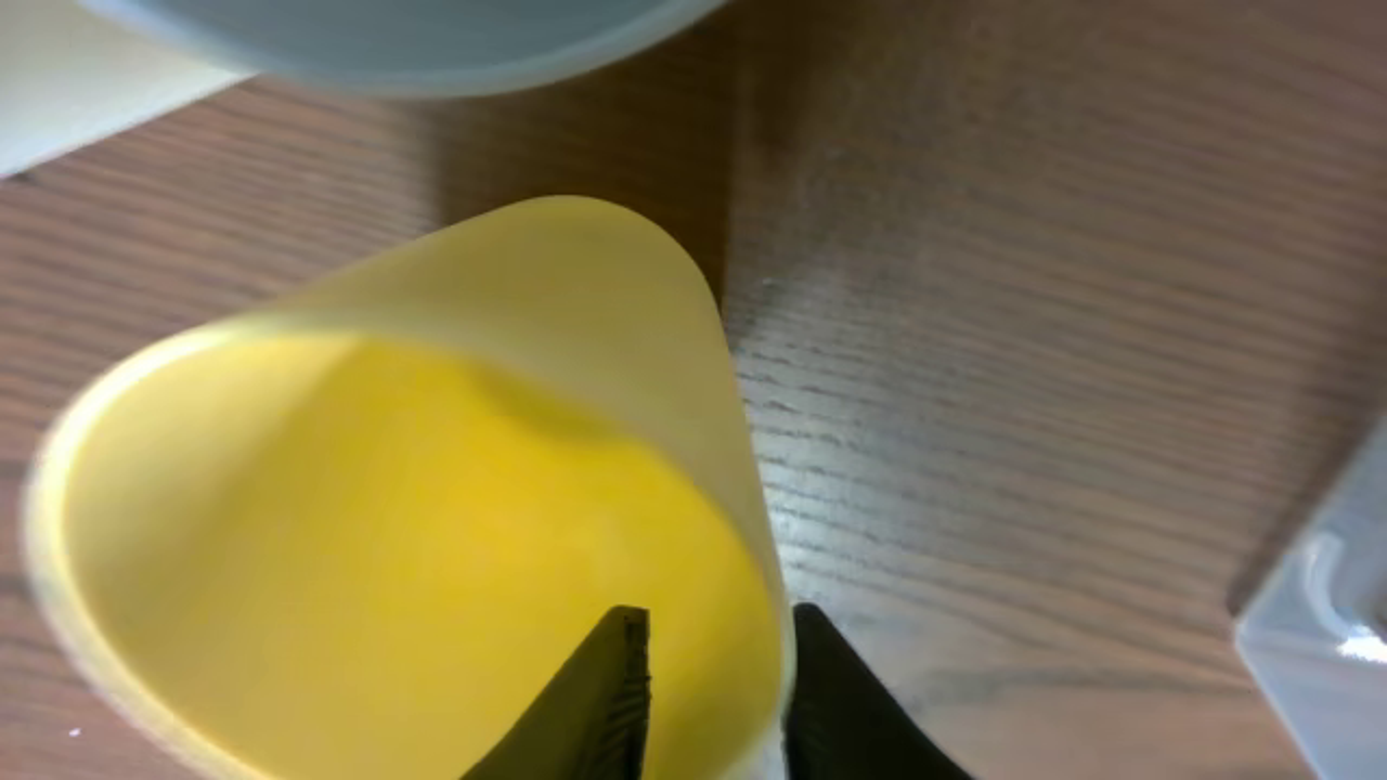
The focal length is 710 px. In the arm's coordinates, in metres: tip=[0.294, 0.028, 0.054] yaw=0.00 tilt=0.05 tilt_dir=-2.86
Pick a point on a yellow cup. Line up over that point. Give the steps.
Yellow cup: pixel (315, 549)
Spot straight below the gripper: (711, 409)
Error right in the image ≈ -0.055 m
Error up in the image ≈ 0.007 m (measured in the arm's xy plane; from this camera angle, the point appears below the landing spot)
Image right, in the arm's axes = (cos(yaw), sin(yaw)) = (cos(0.00), sin(0.00)) = (1.000, 0.000)
Image up, in the arm's axes = (-sin(yaw), cos(yaw)) = (0.000, 1.000)
Move = error right · image right + error up · image up = -0.055 · (1.000, 0.000) + 0.007 · (0.000, 1.000) = (-0.055, 0.007) m
Target = tip + move = (0.294, 0.028) + (-0.055, 0.007) = (0.239, 0.035) m
Distance to move = √((-0.055)² + 0.007²) = 0.055 m
Lined up before moving (within 0.02 m)? 0.055 ≥ 0.02, so no
